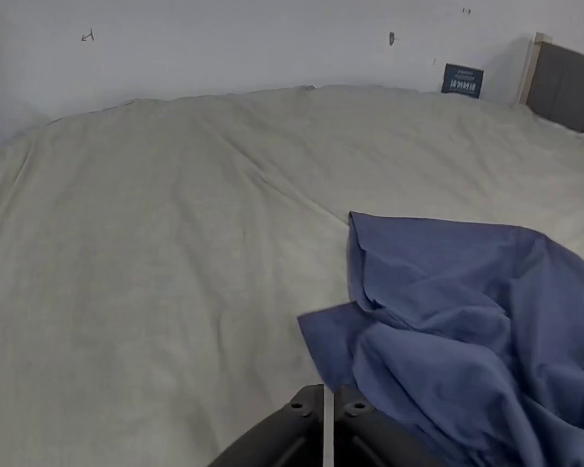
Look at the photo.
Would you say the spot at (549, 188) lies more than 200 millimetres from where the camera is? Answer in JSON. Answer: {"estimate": true}
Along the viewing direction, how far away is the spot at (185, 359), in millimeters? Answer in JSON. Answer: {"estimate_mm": 212}
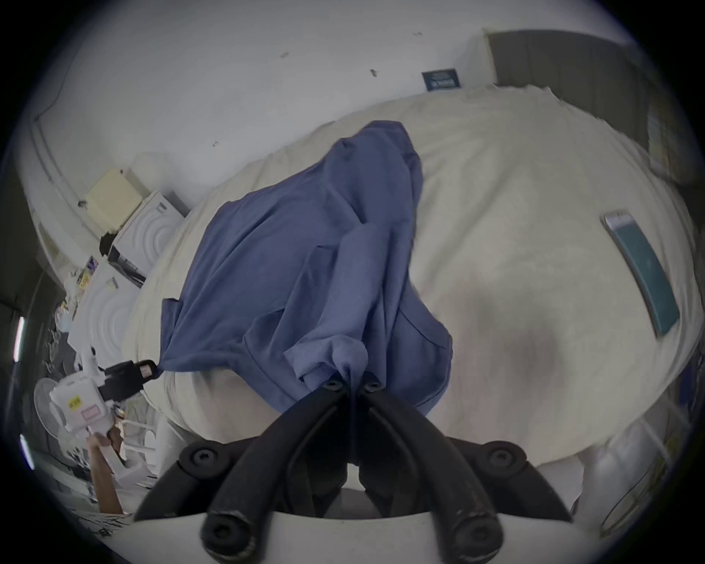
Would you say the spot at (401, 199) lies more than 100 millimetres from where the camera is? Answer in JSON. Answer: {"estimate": true}
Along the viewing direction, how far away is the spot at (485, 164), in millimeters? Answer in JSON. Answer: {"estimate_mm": 229}
